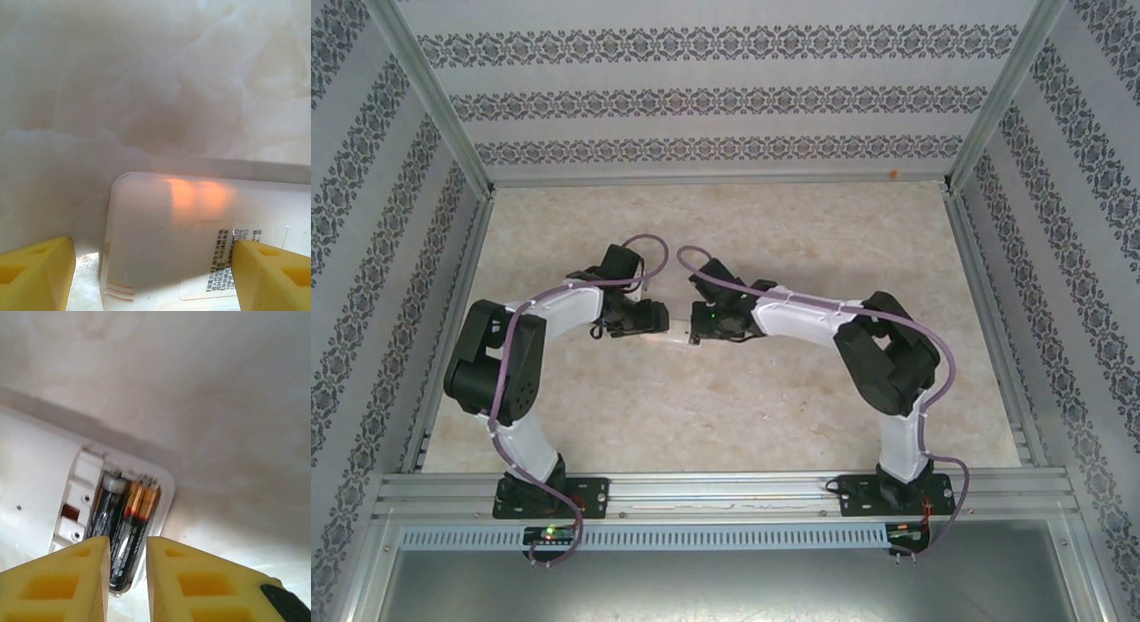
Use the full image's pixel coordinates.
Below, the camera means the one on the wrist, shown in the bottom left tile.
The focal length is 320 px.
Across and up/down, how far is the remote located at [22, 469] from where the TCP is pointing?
The offset is 1.6 in to the left and 0.2 in up.
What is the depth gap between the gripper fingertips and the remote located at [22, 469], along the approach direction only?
The remote located at [22, 469] is 1.4 in ahead.
